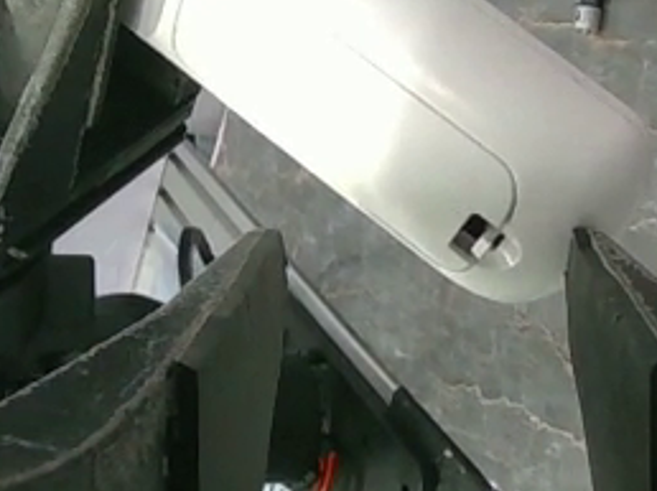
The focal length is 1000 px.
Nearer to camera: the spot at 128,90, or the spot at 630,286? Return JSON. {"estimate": "spot at 630,286"}
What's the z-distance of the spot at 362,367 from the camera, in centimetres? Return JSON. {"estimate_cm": 49.5}
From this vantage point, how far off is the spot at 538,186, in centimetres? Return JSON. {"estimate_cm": 14.3}
